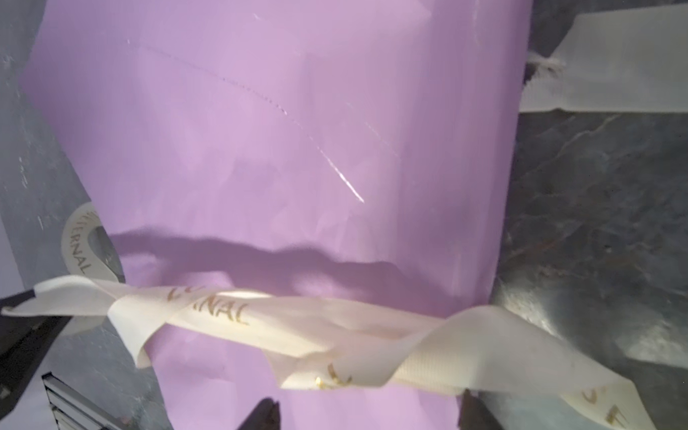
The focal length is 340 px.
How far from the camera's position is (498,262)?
0.405ft

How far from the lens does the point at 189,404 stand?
0.653 feet

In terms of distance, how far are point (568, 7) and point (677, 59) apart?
32mm

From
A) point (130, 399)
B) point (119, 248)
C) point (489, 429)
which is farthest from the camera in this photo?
point (130, 399)

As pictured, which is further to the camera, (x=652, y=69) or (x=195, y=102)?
(x=195, y=102)

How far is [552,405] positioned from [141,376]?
37.5 centimetres

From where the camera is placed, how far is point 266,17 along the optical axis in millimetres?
121

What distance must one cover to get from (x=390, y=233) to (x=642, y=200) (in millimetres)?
80

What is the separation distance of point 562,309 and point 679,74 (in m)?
0.074

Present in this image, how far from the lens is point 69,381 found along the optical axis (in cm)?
50.9

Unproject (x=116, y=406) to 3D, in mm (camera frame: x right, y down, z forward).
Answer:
(-267, 212, 418)

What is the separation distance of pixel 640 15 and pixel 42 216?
545 mm

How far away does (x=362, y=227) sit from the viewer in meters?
0.133

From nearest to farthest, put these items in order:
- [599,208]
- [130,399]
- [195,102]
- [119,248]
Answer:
[599,208] → [195,102] → [119,248] → [130,399]

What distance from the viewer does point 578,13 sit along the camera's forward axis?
96 millimetres

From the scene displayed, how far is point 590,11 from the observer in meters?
0.094

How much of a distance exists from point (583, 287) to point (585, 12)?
0.264 feet

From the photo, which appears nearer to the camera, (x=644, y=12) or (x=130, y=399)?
(x=644, y=12)

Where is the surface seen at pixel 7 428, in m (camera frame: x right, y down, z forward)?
(-0.523, 0.313, 0.566)

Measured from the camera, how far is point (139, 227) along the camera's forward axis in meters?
0.187

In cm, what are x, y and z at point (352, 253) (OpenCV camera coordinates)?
(0.4, 1.4, 13.8)

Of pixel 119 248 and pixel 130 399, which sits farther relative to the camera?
pixel 130 399

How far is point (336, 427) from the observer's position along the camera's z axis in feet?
0.544
